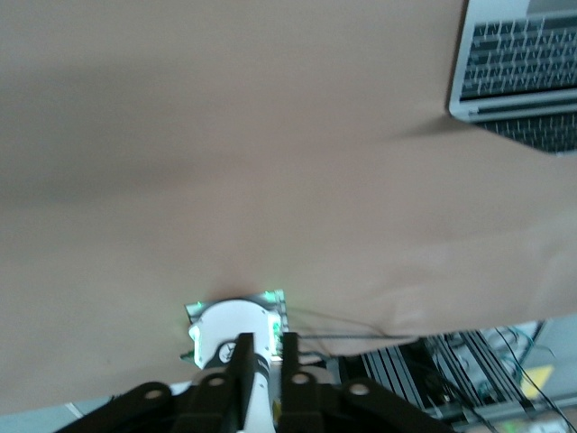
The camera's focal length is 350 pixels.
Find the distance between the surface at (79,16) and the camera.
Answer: roughly 0.380 m
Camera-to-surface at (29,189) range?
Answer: roughly 0.486 m
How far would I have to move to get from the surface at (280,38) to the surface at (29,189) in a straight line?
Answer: roughly 0.402 m
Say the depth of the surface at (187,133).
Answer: roughly 0.476 m
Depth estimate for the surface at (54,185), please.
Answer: roughly 0.488 m
